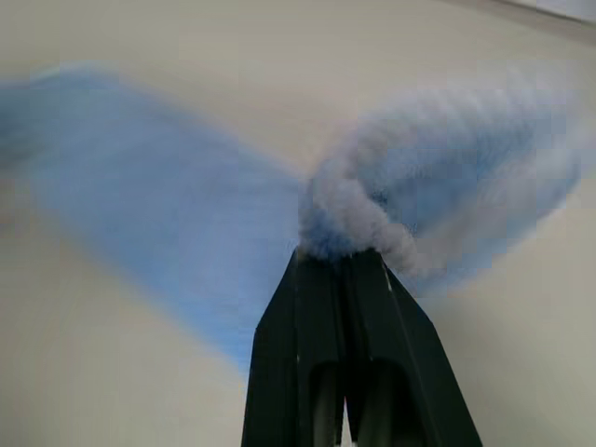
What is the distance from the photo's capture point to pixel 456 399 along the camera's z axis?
57 millimetres

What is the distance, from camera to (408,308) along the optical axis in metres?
0.067

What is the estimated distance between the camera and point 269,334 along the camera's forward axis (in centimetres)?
6.4

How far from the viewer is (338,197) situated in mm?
81

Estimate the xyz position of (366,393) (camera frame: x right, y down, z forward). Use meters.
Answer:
(0.012, 0.029, 0.062)

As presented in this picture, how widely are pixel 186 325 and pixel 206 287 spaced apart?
2.2 centimetres

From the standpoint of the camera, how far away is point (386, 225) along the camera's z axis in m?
0.078

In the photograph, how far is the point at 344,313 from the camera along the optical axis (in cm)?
7.0

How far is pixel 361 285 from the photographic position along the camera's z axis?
0.224 ft

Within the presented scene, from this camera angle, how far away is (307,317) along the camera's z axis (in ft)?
0.212

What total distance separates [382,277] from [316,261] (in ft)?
0.043

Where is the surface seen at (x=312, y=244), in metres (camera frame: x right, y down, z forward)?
(0.004, 0.004, 0.076)

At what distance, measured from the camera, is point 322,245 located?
0.247 ft

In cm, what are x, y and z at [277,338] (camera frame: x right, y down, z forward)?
(-0.3, 2.0, 6.4)

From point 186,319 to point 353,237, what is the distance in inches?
5.58
